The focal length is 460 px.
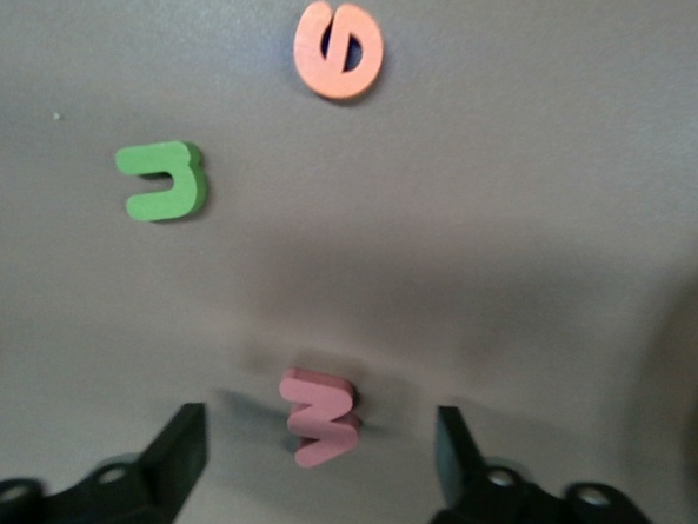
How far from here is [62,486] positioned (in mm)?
183

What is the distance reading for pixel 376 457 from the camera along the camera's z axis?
17.1 centimetres

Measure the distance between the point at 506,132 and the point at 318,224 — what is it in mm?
66

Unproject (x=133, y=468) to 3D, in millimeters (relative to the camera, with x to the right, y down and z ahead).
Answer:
(-54, 52, 115)

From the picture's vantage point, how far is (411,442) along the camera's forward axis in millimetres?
168

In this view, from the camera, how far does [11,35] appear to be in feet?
0.47

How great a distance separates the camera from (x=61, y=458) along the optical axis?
7.08 inches

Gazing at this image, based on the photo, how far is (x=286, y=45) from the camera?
0.454ft

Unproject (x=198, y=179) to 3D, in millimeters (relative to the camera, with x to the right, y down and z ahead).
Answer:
(-48, -26, 144)

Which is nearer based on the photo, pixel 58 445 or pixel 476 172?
pixel 476 172

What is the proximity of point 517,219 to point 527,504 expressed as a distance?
0.08 metres

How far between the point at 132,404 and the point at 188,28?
0.438 feet

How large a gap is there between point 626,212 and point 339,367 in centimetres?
10.8

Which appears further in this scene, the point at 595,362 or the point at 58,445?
the point at 58,445

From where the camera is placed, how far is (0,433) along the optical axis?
179 mm

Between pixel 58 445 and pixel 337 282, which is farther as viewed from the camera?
pixel 58 445

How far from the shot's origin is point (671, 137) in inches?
5.39

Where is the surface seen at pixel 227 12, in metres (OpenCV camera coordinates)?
(-0.037, -0.076, 0.137)

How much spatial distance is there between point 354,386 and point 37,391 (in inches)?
4.76

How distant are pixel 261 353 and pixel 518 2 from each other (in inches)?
5.49

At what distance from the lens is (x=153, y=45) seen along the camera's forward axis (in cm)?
14.1
